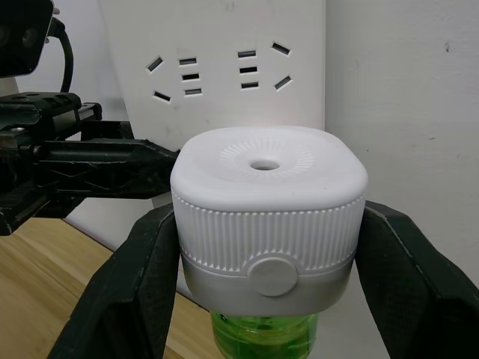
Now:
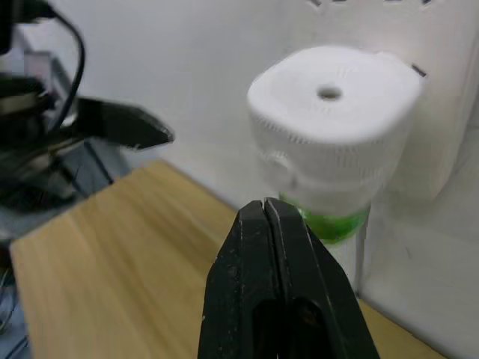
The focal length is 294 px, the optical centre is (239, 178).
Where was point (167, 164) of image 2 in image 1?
hidden
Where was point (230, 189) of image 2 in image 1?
[97, 223]
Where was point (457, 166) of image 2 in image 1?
hidden
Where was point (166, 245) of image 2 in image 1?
[16, 291]
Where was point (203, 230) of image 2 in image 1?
[65, 269]
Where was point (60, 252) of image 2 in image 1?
out of view
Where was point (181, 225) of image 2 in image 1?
[38, 265]
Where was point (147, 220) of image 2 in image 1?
out of view
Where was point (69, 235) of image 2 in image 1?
out of view
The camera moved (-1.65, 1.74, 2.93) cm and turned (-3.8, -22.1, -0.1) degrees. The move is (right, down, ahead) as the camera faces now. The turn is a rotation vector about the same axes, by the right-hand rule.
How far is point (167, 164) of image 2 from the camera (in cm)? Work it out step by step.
Same point in image 1: hidden, so can't triangulate
Estimated depth ≈ 58.5 cm
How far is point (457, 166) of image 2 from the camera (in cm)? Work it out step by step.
Same point in image 1: hidden, so can't triangulate
Estimated depth ≈ 15.8 cm
